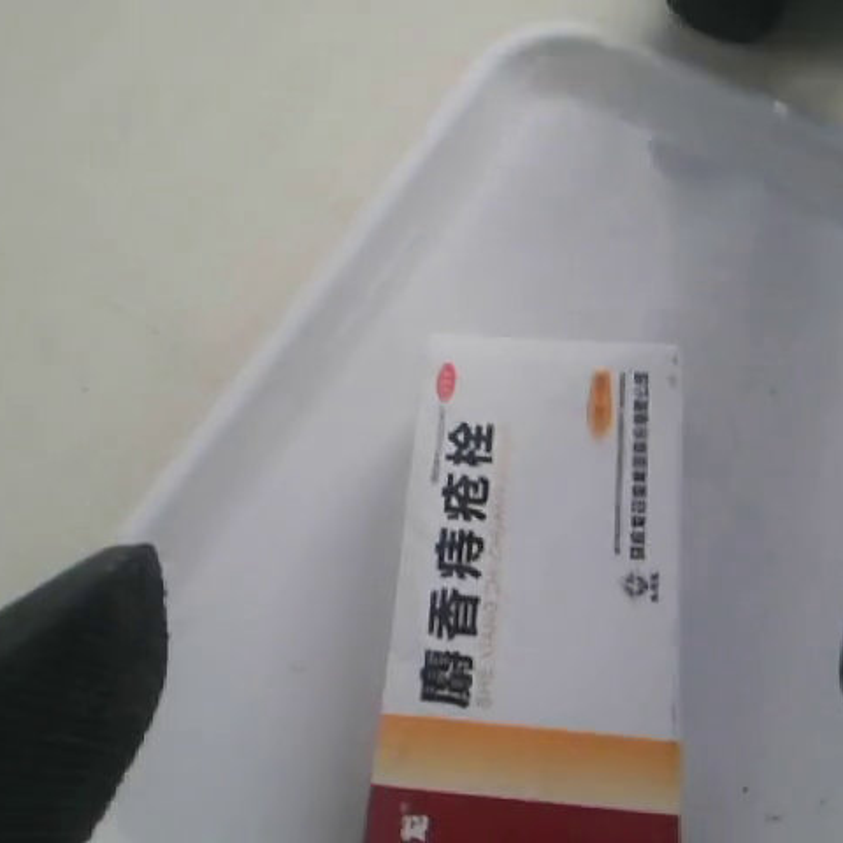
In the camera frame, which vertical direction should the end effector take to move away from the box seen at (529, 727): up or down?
Up.

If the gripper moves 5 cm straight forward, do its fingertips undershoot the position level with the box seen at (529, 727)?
No.

